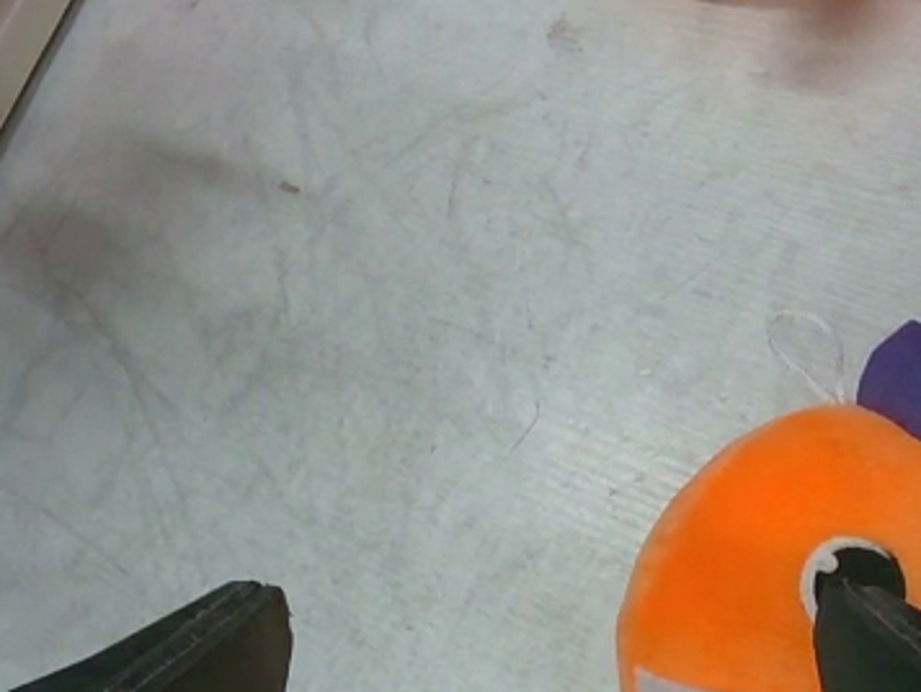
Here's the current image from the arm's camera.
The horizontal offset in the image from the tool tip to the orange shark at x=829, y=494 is 6.8 centimeters to the right.
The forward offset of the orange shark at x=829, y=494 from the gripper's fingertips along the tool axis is 6.6 centimeters.
